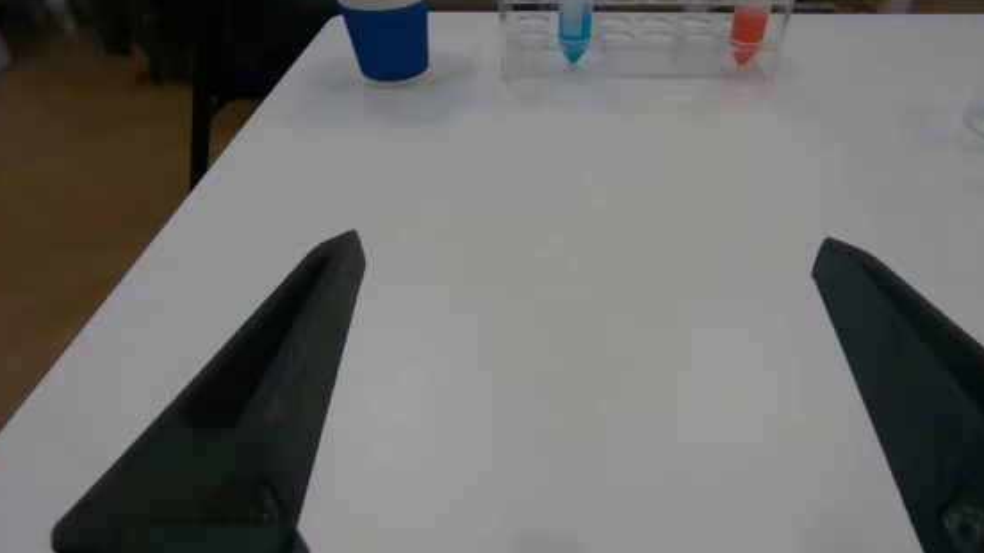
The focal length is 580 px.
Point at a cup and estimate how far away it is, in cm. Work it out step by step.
Position in the image: (389, 45)
Edges: (345, 21), (426, 20)
Apparent size = √((426 - 345)² + (21 - 20)²) = 81 px
Real size ≈ 6.3 cm
Depth = focal length · real size / apparent size = 580 · 6.3 / 81 = 45.1 cm
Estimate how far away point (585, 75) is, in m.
0.507
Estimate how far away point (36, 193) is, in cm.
164.2
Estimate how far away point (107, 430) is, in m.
0.254
